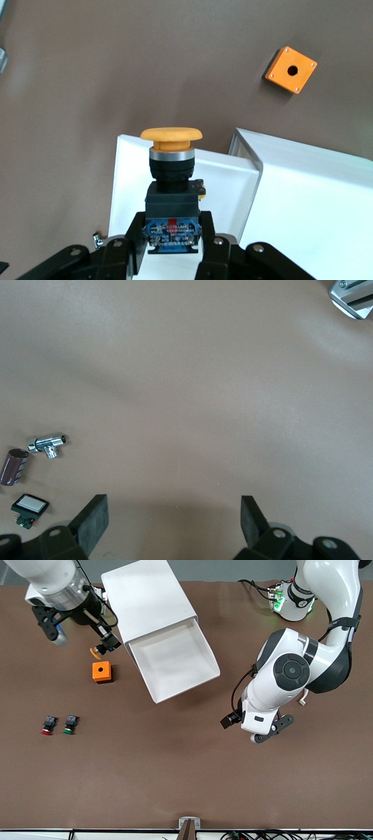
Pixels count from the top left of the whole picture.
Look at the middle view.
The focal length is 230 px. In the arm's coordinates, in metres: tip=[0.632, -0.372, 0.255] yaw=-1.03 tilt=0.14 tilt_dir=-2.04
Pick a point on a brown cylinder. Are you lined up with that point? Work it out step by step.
Brown cylinder: at (12, 467)
Going straight down, the gripper lands at: (171, 427)
Error right in the picture ≈ -0.280 m
Error up in the picture ≈ -0.058 m
Picture right, in the arm's axes = (cos(yaw), sin(yaw)) = (cos(-1.03), sin(-1.03)) = (0.515, -0.857)
Picture up, in the arm's axes = (-sin(yaw), cos(yaw)) = (0.857, 0.515)
Move = error right × picture right + error up × picture up = -0.280 × (0.515, -0.857) + (-0.058) × (0.857, 0.515) = (-0.194, 0.210) m
New position = tip + move = (0.632, -0.372) + (-0.194, 0.210) = (0.438, -0.162) m
Distance to move = √((-0.194)² + 0.210²) = 0.286 m
Lined up (within 0.02 m)? 0.286 ≥ 0.02, so no
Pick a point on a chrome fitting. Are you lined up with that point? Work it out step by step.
Chrome fitting: at (48, 445)
Going straight down, the gripper lands at: (171, 427)
Error right in the picture ≈ -0.218 m
Error up in the picture ≈ -0.023 m
Picture right, in the arm's axes = (cos(yaw), sin(yaw)) = (cos(-1.03), sin(-1.03)) = (0.515, -0.857)
Picture up, in the arm's axes = (-sin(yaw), cos(yaw)) = (0.857, 0.515)
Move = error right × picture right + error up × picture up = -0.218 × (0.515, -0.857) + (-0.023) × (0.857, 0.515) = (-0.132, 0.175) m
New position = tip + move = (0.632, -0.372) + (-0.132, 0.175) = (0.500, -0.197) m
Distance to move = √((-0.132)² + 0.175²) = 0.219 m
Lined up (within 0.02 m)? 0.219 ≥ 0.02, so no
